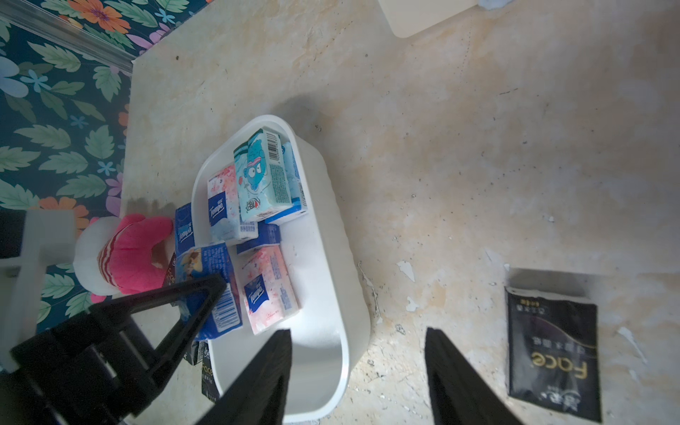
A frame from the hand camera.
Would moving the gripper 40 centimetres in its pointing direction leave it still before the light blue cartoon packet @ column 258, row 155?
no

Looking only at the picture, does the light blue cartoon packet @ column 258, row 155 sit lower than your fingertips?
No.

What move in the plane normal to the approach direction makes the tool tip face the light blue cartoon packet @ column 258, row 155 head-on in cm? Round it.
Jog 8 centimetres to the left and 3 centimetres up.

